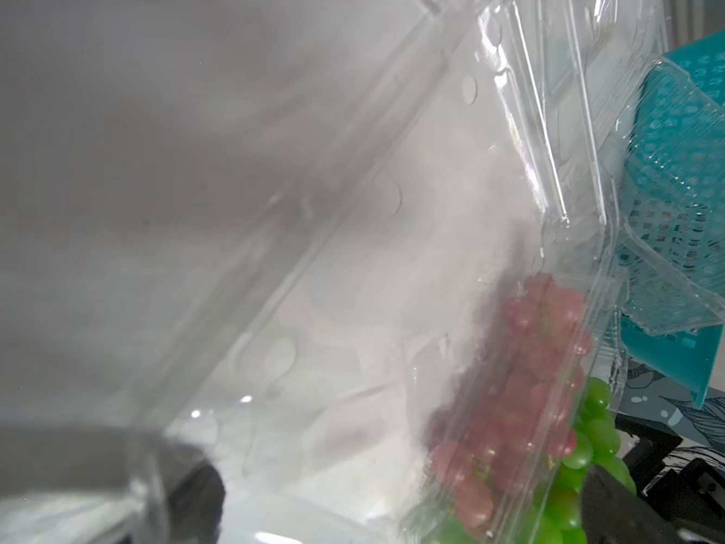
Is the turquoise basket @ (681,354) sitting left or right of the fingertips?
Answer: The answer is right.
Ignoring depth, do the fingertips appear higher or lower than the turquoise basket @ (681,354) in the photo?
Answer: In the photo, the fingertips appear lower than the turquoise basket @ (681,354).
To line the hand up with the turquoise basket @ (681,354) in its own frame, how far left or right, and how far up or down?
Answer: It's 25.7 cm right and 12.4 cm down.
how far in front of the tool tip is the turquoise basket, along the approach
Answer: 20.4 cm more.
